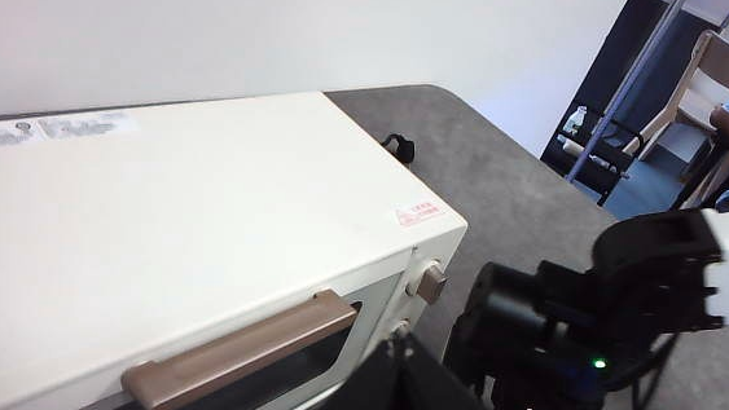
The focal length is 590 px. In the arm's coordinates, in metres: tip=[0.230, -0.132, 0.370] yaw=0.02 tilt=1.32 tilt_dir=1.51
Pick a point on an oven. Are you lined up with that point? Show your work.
Oven: pixel (171, 221)
Going straight down, the gripper lands: below the image
Offset right in the image ≈ -0.102 m
Offset up in the image ≈ 0.214 m
Image right, in the arm's axes = (cos(yaw), sin(yaw)) = (cos(0.02), sin(0.02)) = (1.000, 0.020)
Image up, in the arm's axes = (-sin(yaw), cos(yaw)) = (-0.020, 1.000)
Move = offset right × image right + offset up × image up = -0.102 × (1.000, 0.020) + 0.214 × (-0.020, 1.000) = (-0.106, 0.212) m
Goal = tip + move = (0.230, -0.132) + (-0.106, 0.212) = (0.124, 0.080) m
Length of the move = √((-0.106)² + 0.212²) = 0.237 m
Lined up (within 0.02 m)? 0.237 ≥ 0.02, so no
